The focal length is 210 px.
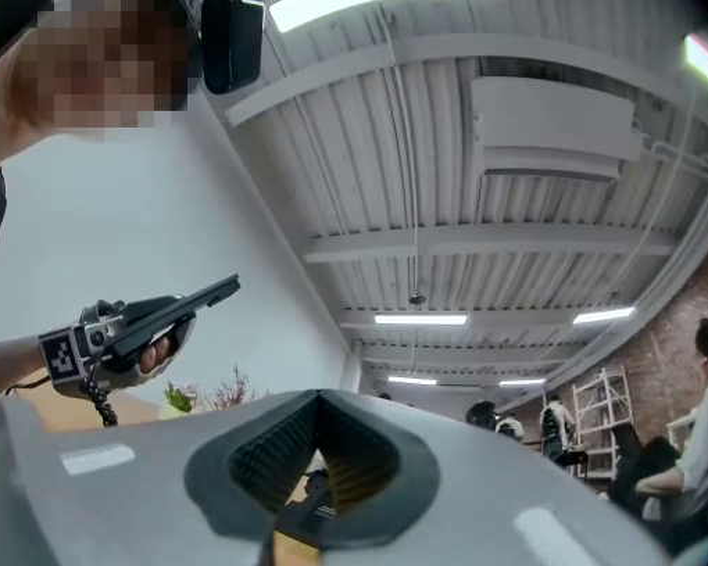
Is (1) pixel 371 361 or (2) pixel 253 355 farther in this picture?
(1) pixel 371 361

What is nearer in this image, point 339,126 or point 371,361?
point 339,126

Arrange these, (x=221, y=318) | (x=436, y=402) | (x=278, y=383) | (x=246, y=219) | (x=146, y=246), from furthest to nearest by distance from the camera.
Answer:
(x=436, y=402) > (x=278, y=383) > (x=246, y=219) > (x=221, y=318) > (x=146, y=246)

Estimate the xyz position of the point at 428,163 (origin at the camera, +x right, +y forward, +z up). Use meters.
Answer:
(0.699, 1.751, 1.085)

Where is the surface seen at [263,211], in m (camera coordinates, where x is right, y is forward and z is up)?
(-0.906, 1.934, 0.737)

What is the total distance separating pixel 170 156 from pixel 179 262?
2.454 feet

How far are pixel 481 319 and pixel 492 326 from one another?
209 mm

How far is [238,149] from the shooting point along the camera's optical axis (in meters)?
1.462

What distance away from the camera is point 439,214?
2160mm

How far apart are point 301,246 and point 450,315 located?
2050 millimetres

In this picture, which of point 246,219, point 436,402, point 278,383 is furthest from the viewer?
point 436,402

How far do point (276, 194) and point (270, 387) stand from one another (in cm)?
208.2

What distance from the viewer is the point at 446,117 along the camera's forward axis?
4.623 ft

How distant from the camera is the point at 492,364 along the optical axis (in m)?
4.042

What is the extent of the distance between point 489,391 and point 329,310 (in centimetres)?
490.1

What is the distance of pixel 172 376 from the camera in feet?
3.204

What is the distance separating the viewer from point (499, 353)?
4.117 meters

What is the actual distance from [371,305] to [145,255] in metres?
3.315

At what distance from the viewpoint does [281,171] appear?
1.985 m

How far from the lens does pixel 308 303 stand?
2.881 meters

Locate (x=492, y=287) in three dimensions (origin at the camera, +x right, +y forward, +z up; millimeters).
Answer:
(2029, 2863, -64)

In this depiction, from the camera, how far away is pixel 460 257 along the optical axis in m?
2.549
